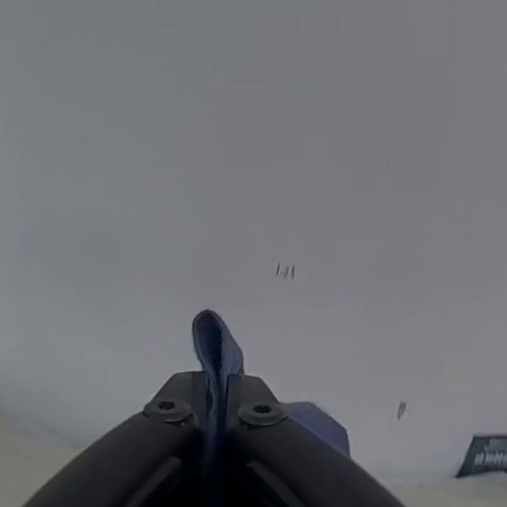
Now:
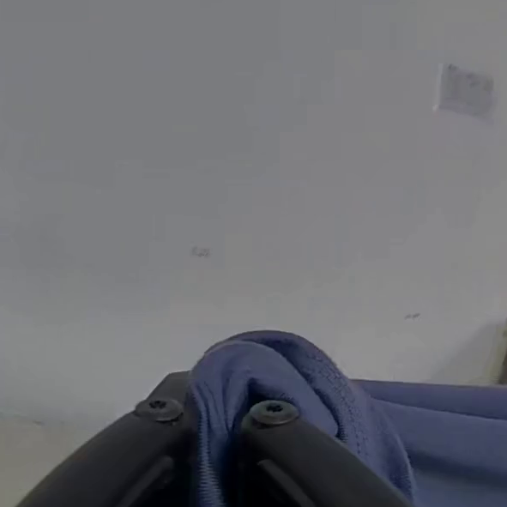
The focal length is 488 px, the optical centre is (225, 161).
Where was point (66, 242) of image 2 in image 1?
[126, 249]
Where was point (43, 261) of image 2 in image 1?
[98, 268]
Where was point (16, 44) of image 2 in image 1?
[78, 18]
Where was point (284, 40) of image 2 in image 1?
[394, 22]
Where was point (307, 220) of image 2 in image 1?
[412, 241]
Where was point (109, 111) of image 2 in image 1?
[183, 99]
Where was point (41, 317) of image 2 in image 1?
[93, 331]
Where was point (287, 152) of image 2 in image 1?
[394, 157]
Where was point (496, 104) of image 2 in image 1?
out of view
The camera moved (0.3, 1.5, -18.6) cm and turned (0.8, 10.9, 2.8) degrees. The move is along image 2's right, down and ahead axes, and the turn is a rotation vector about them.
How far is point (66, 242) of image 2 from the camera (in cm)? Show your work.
Match in image 1: (126, 249)
Lens distortion: too large to triangulate
Depth by eye ≈ 108.6 cm
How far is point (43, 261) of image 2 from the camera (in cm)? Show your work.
Match in image 1: (98, 268)
Lens distortion: too large to triangulate
Depth by eye ≈ 107.9 cm
